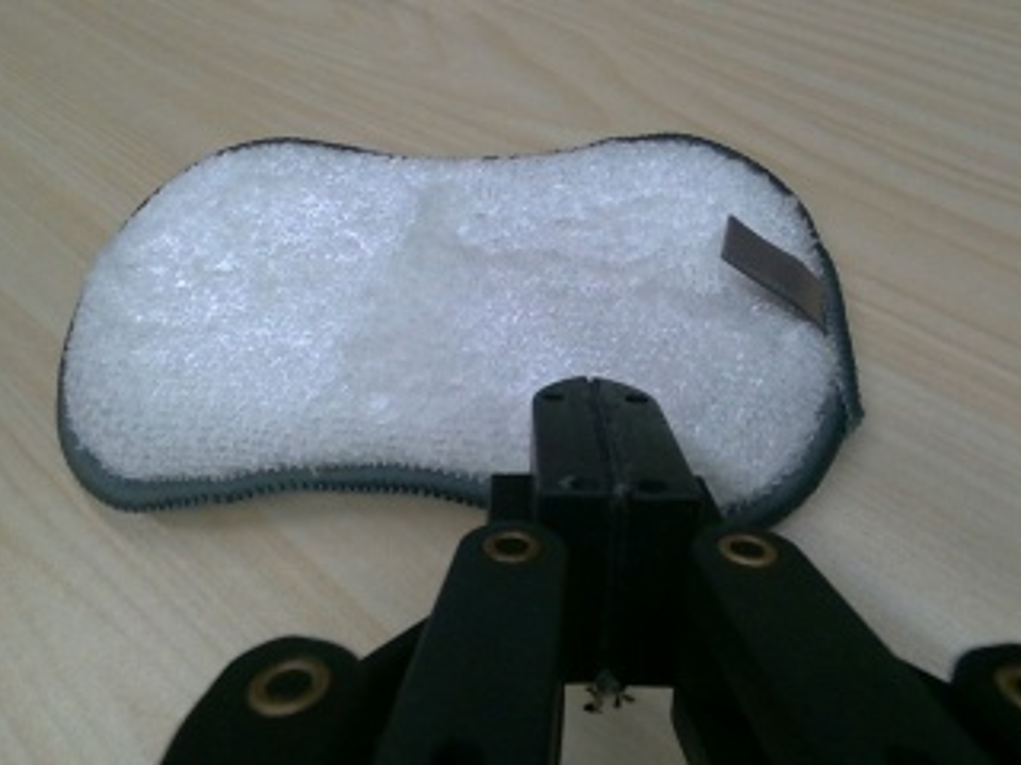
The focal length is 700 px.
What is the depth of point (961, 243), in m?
0.159
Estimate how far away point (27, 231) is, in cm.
19.0
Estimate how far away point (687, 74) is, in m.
0.194
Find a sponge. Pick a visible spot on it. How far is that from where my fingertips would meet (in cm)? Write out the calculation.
Where the fingertips would meet: pixel (573, 422), depth ≈ 11.2 cm
Sponge: pixel (342, 298), depth ≈ 15.2 cm
Ahead = object depth − fingertip depth = 15.2 − 11.2 = 4.0 cm
Right of the fingertips ≈ -4.7 cm
Down from the fingertips ≈ -2.5 cm
Total distance = √(ahead² + right² + down²) = √(4.0² + (-4.7)² + (-2.5)²) = 6.7 cm
